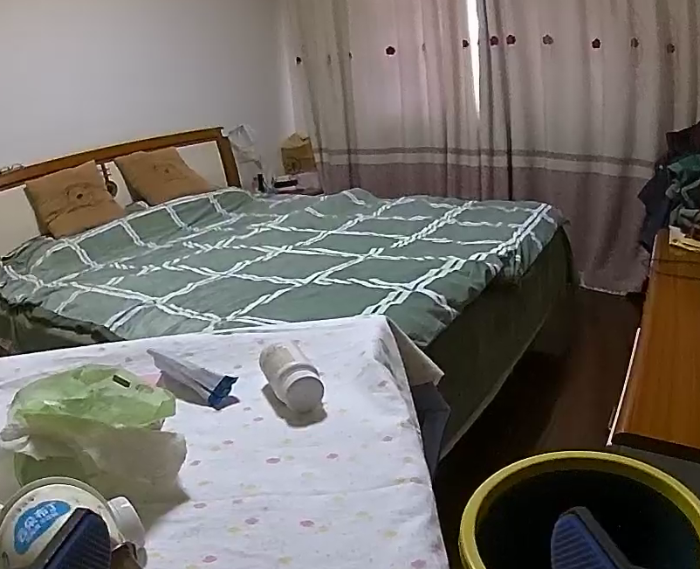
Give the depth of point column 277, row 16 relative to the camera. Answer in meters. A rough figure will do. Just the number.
3.64
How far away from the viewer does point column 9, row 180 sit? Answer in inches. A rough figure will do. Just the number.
86
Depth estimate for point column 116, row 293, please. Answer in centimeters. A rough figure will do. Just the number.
156
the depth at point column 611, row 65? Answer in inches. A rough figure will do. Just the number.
100
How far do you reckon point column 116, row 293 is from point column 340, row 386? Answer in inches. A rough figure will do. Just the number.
49
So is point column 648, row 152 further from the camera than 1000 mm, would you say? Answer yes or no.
yes
